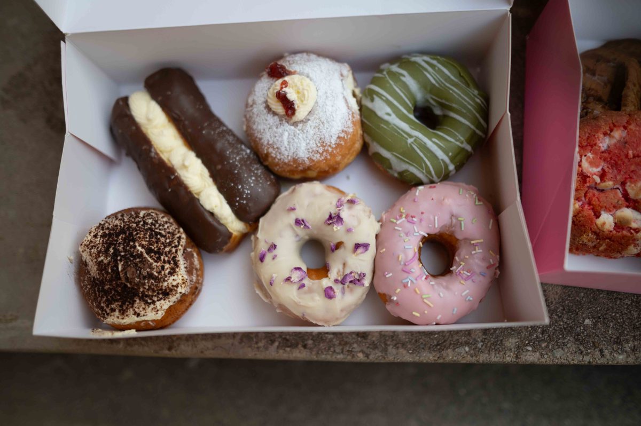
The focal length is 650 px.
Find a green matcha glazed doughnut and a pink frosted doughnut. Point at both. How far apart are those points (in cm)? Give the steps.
Green matcha glazed doughnut: pixel (410, 133), depth ~ 44.4 cm
Pink frosted doughnut: pixel (461, 242), depth ~ 43.4 cm
Offset across the image ~ 8.1 cm
Depth offset = 44.4 - 43.4 = 1.0 cm
Distance = sqrt(offset across the image**2 + depth offset**2) = sqrt(8.1**2 + 1.0**2) = 8.2 cm
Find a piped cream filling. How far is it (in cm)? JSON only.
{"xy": [181, 158], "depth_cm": 44.8}
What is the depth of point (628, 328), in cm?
44.3
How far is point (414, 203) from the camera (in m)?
0.433
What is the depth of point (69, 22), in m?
0.432
